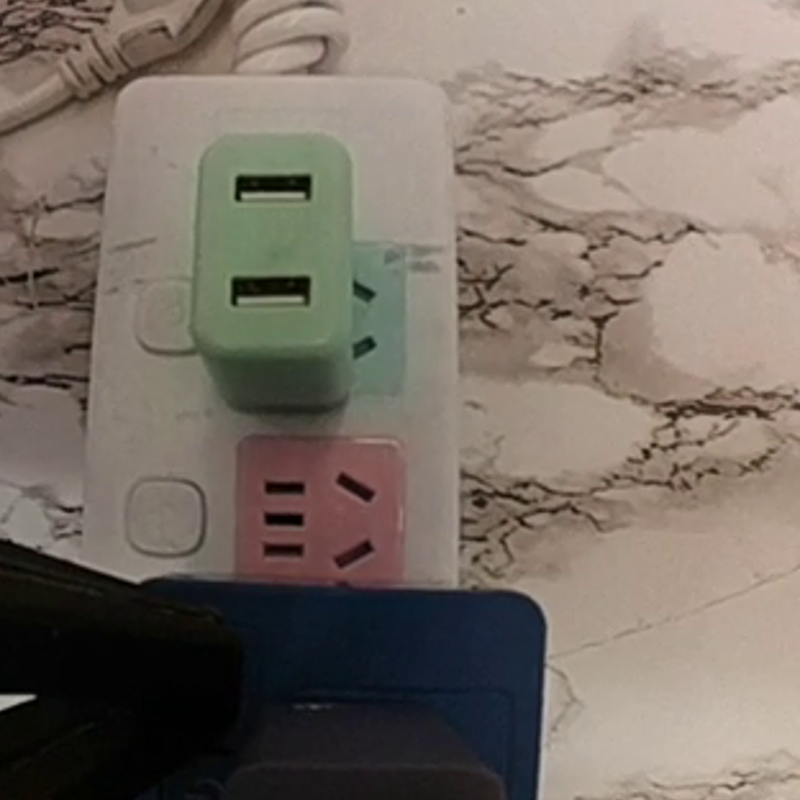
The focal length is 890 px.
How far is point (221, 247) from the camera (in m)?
0.139
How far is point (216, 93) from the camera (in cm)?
19.1
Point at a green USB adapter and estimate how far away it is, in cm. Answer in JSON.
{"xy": [275, 270], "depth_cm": 13.8}
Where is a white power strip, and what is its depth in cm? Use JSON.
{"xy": [155, 167], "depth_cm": 18.8}
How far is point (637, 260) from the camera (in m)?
0.219
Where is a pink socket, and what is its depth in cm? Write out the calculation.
Position in the image: (324, 511)
Endpoints: (237, 510), (403, 510)
Apparent size = 403 - 237 = 166 px
True size ≈ 3.4 cm
Distance from the camera = focal length · true size / apparent size = 890 · 3.4 / 166 = 18.2 cm
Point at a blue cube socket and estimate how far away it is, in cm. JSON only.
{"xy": [398, 644], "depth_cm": 11.7}
